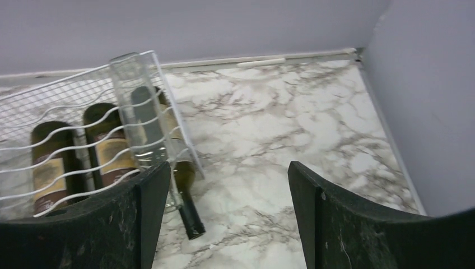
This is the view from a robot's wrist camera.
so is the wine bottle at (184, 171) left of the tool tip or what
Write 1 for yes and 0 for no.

1

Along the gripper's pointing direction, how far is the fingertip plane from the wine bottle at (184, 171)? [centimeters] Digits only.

13.5

